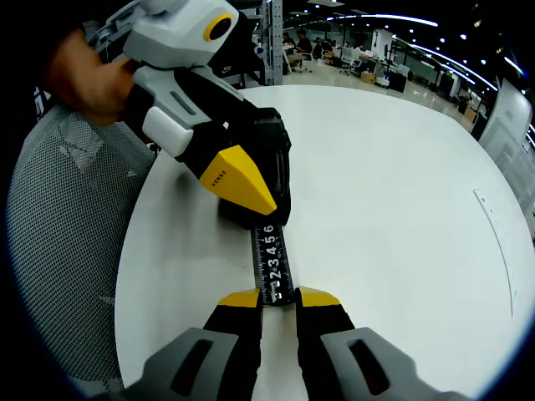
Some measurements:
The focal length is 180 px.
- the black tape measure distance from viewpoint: 122 millimetres.
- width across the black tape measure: 24 millimetres.
